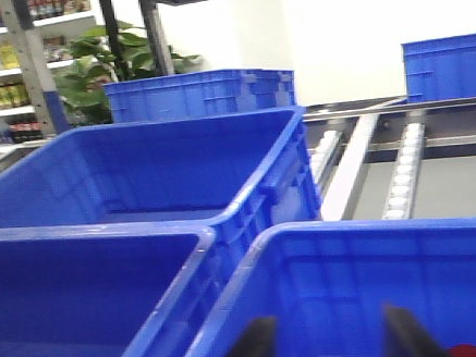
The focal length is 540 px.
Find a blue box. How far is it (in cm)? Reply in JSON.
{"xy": [208, 93], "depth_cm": 159.5}
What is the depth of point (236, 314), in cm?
42.0
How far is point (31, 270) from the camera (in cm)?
60.6
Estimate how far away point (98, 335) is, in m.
0.643
